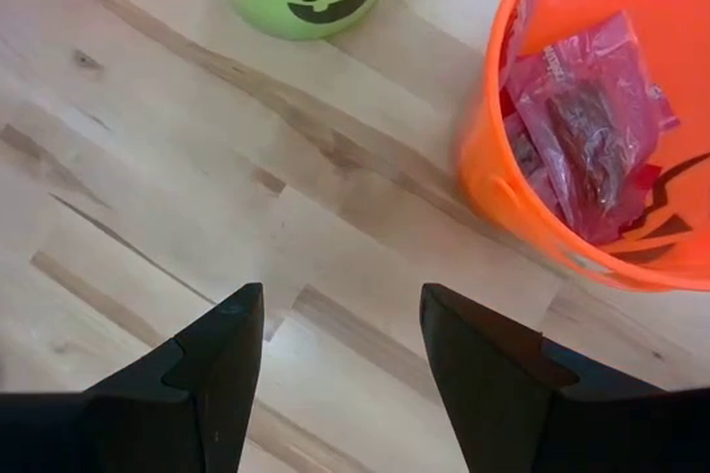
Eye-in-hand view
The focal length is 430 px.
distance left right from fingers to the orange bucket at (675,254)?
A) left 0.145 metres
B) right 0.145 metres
B) right 0.145 metres
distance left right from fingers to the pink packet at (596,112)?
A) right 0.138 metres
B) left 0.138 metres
A) right 0.138 metres
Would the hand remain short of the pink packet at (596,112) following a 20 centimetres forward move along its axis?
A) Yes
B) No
B) No
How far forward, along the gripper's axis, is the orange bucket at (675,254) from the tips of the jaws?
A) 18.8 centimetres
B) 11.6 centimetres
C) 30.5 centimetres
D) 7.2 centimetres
D) 7.2 centimetres
